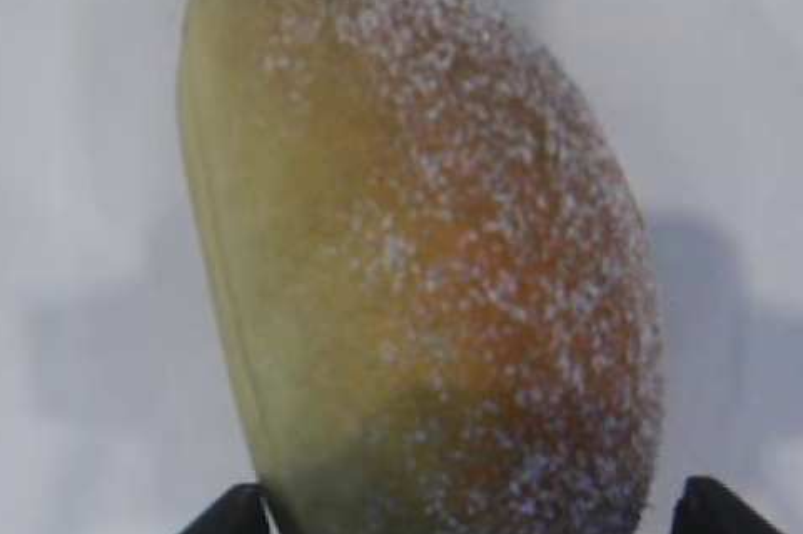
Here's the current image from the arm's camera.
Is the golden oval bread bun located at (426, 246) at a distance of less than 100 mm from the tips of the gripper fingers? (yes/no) yes
